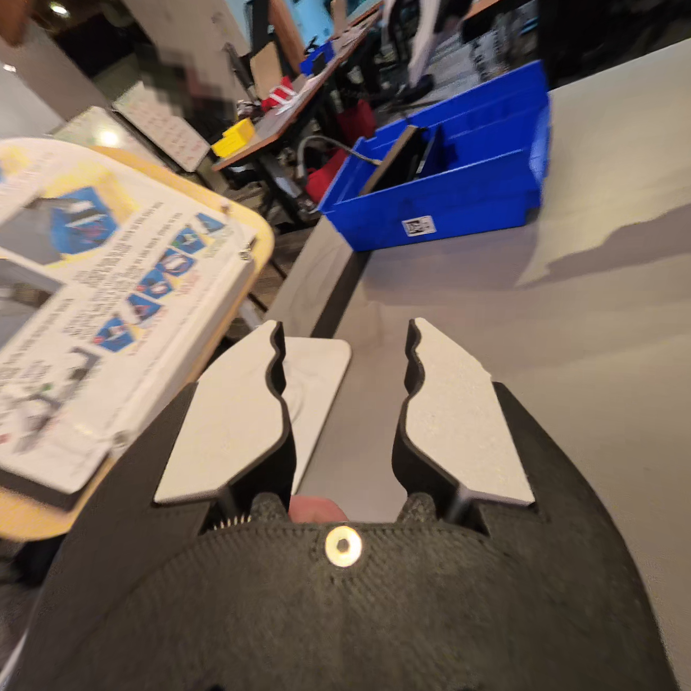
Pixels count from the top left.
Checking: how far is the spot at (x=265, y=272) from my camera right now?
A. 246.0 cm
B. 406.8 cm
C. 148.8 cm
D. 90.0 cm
A

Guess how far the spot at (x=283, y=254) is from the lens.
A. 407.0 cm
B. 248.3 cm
B

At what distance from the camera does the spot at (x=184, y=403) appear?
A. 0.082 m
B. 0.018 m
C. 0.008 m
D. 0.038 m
A

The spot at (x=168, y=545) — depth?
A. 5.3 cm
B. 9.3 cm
A

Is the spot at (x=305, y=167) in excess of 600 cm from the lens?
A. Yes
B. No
B

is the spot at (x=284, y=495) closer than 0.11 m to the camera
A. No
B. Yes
A

